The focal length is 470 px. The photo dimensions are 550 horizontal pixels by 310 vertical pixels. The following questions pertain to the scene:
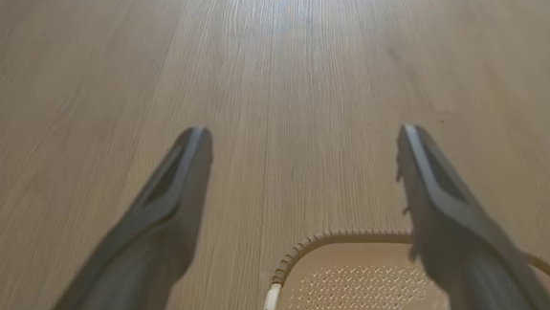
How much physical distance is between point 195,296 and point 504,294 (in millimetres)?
545

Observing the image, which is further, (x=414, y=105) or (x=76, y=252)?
(x=414, y=105)

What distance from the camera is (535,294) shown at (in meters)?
0.07

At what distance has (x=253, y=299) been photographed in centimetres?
58.0

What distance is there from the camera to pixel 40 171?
0.67 m

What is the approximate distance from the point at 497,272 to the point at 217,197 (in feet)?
1.99

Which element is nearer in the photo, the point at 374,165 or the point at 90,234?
the point at 90,234

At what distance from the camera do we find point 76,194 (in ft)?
2.15

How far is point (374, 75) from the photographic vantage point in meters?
0.86

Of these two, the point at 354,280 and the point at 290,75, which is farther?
the point at 290,75

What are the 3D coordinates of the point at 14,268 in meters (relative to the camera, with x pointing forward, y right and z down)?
(0.588, -0.299, 0.128)

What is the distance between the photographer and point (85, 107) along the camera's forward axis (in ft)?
2.47

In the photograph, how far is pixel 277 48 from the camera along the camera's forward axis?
88.7 cm

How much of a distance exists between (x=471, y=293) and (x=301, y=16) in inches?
37.22

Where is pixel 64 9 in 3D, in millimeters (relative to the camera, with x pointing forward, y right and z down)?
(909, -407, -282)

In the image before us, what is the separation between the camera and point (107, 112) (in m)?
0.75

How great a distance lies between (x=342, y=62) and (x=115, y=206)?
0.47 meters

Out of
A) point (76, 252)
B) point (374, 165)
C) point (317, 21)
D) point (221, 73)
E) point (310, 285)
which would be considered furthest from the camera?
point (317, 21)

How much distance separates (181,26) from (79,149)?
13.05 inches

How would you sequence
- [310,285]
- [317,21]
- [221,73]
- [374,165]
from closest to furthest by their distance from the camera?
[310,285] < [374,165] < [221,73] < [317,21]

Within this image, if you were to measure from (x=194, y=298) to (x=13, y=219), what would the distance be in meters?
0.25

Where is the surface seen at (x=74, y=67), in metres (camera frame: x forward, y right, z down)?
(0.809, -0.339, -0.149)

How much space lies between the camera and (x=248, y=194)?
2.208 ft
